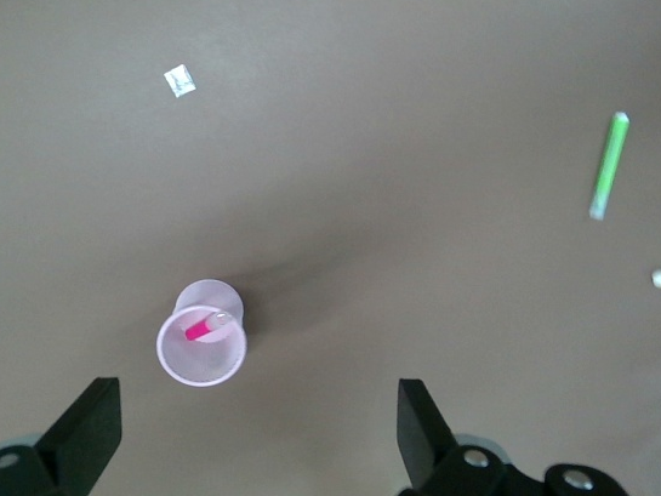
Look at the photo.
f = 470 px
(1) Compute the x-y correction (gripper frame, no approach) needed to point the gripper at the small white scrap at (181, 83).
Solution: 11.4 centimeters left / 17.3 centimeters up
(2) To grab the pink marker at (192, 335), do I steer left or right?
Solution: left
(3) How far off is the small white scrap at (181, 83) from whoever took this picture?
Solution: 52.9 centimeters
